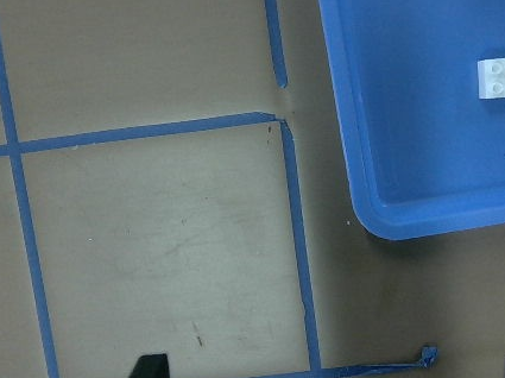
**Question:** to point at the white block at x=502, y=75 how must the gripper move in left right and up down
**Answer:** Correction is 6.1 inches right and 3.8 inches up.

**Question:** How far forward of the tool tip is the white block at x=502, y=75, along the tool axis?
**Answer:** 11.9 inches in the pointing direction.

